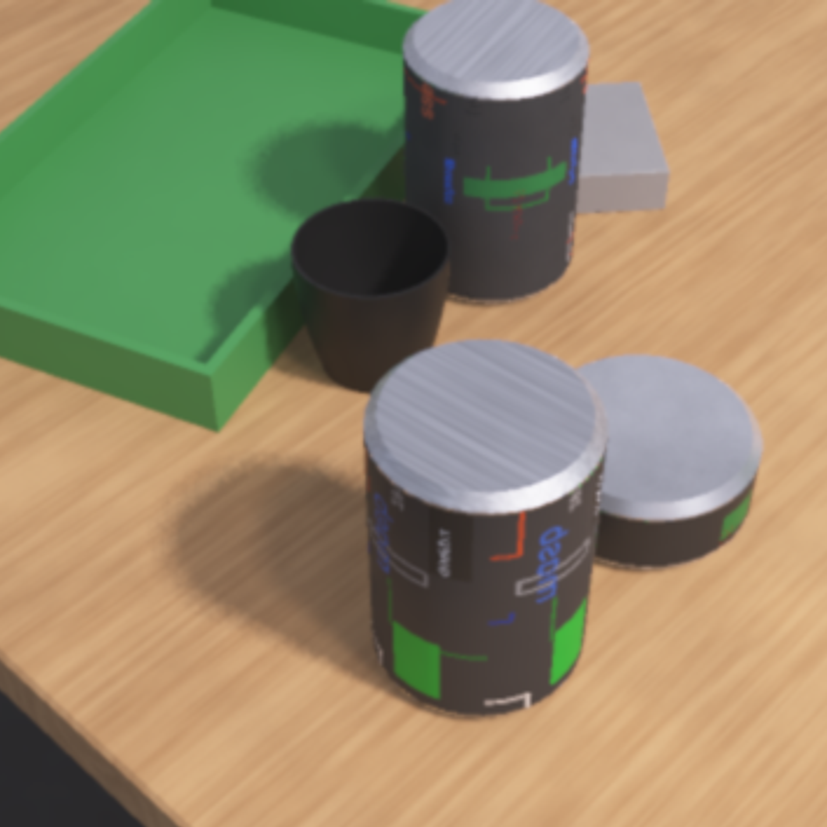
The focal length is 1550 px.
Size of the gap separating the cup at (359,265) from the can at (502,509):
0.082 m
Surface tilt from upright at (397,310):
3°
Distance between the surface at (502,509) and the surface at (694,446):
0.141 m
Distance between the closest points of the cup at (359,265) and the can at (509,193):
0.015 m
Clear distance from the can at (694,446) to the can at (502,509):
0.014 m
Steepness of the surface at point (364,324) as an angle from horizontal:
85°
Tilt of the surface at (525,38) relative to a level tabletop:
0°
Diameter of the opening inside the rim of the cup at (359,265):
0.060 m
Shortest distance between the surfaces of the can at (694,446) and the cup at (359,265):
0.055 m
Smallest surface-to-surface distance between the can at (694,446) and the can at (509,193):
0.072 m
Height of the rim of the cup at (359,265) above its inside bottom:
0.057 m
